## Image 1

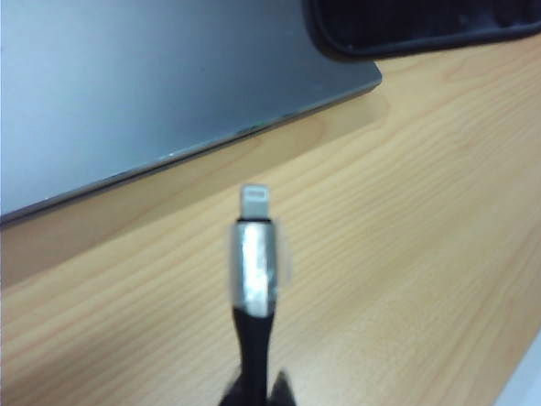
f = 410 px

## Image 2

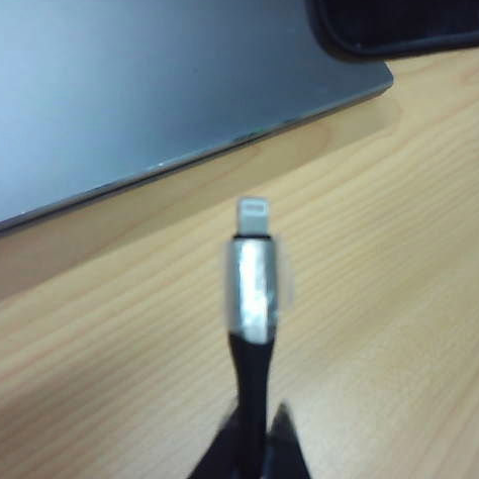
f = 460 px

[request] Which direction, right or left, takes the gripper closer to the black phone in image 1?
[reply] Right.
